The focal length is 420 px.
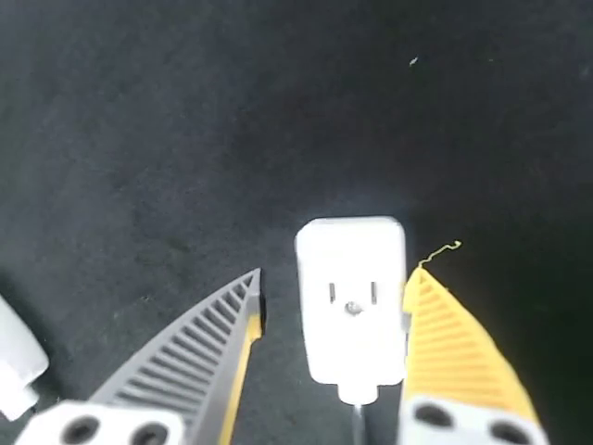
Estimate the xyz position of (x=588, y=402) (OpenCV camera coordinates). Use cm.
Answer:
(9.7, 6.0, 13.4)

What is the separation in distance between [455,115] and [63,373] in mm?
172

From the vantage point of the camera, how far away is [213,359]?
91 millimetres

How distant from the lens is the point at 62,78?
15.1 centimetres

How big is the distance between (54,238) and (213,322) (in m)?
0.093

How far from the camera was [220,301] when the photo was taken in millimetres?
108

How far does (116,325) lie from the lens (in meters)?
0.160

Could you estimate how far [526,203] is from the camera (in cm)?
13.1

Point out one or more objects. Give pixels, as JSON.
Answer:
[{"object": "white outlet socket", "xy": [350, 300]}]

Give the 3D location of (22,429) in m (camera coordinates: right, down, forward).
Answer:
(-0.109, 0.088, 0.174)

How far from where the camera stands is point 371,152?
137 mm

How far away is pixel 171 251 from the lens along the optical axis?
15.3 cm

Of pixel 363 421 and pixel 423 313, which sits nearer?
pixel 423 313

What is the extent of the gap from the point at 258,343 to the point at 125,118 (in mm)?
93

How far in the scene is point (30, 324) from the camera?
0.166 meters

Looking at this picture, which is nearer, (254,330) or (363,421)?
(254,330)

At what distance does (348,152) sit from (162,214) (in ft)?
0.227
